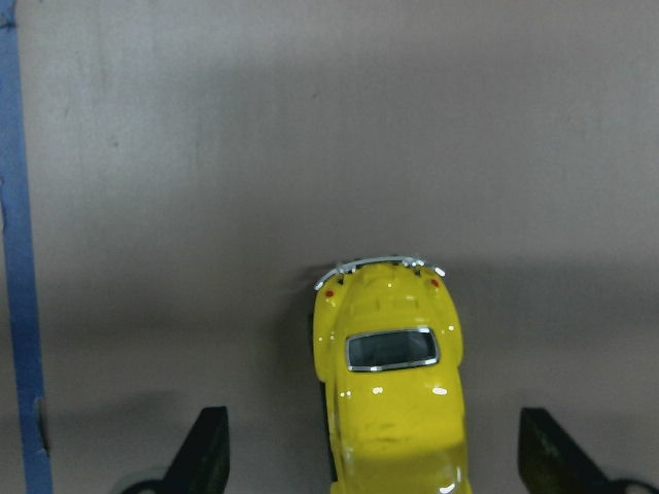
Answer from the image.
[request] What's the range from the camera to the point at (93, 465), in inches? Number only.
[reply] 7
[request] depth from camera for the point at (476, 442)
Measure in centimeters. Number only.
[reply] 17
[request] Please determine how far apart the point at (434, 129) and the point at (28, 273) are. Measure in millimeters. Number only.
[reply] 149
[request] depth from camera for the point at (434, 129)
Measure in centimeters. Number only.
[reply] 16
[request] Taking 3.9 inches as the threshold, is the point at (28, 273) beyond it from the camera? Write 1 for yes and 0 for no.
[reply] 1
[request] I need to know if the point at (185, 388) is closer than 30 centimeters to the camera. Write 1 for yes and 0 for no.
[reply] 1
